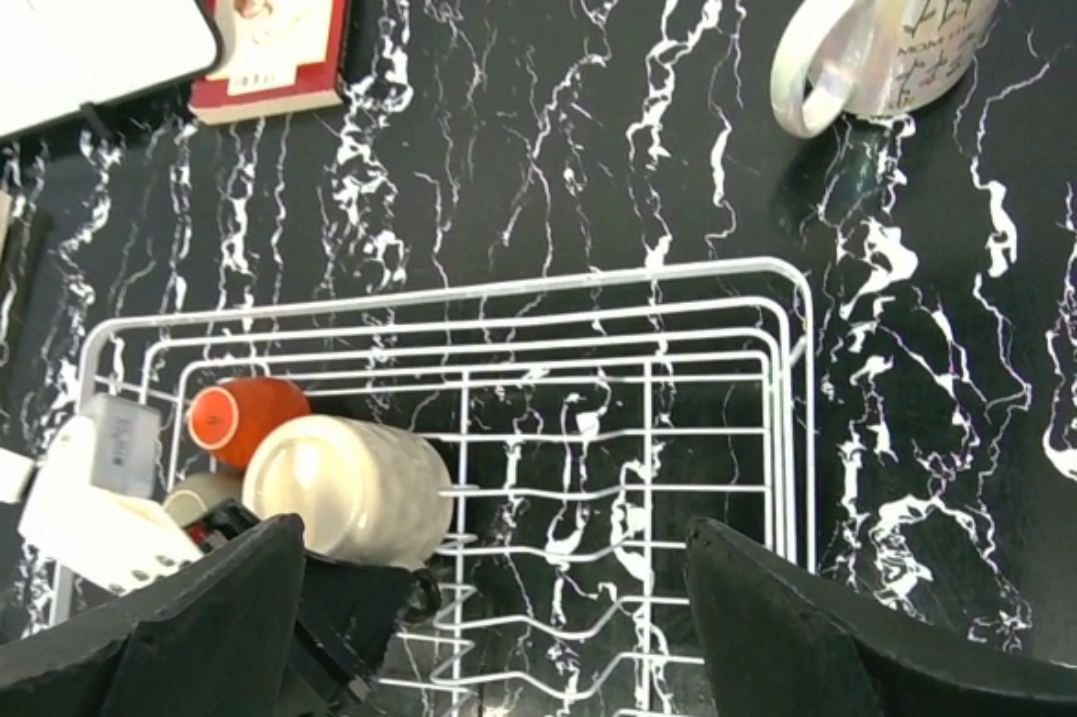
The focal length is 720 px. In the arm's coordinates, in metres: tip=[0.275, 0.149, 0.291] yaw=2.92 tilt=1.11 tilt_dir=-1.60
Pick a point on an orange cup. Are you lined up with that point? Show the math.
Orange cup: pixel (235, 415)
Spot straight below the gripper: (675, 571)
Error right in the picture ≈ -0.235 m
Error up in the picture ≈ 0.093 m
Picture right, in the arm's axes = (cos(yaw), sin(yaw)) = (cos(2.92), sin(2.92)) = (-0.976, 0.220)
Picture up, in the arm's axes = (-sin(yaw), cos(yaw)) = (-0.220, -0.976)
Move = error right × picture right + error up × picture up = -0.235 × (-0.976, 0.220) + 0.093 × (-0.220, -0.976) = (0.209, -0.142) m
Target = tip + move = (0.275, 0.149) + (0.209, -0.142) = (0.484, 0.007) m
Distance to move = √(0.209² + (-0.142)²) = 0.253 m
Lined up (within 0.02 m)? 0.253 ≥ 0.02, so no
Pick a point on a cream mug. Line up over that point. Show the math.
Cream mug: pixel (876, 54)
Spot straight below the gripper: (675, 571)
Error right in the picture ≈ 0.122 m
Error up in the picture ≈ 0.245 m
Picture right, in the arm's axes = (cos(yaw), sin(yaw)) = (cos(2.92), sin(2.92)) = (-0.976, 0.220)
Picture up, in the arm's axes = (-sin(yaw), cos(yaw)) = (-0.220, -0.976)
Move = error right × picture right + error up × picture up = 0.122 × (-0.976, 0.220) + 0.245 × (-0.220, -0.976) = (-0.173, -0.212) m
Target = tip + move = (0.275, 0.149) + (-0.173, -0.212) = (0.102, -0.063) m
Distance to move = √((-0.173)² + (-0.212)²) = 0.274 m
Already lined up (within 0.02 m)? 0.274 ≥ 0.02, so no
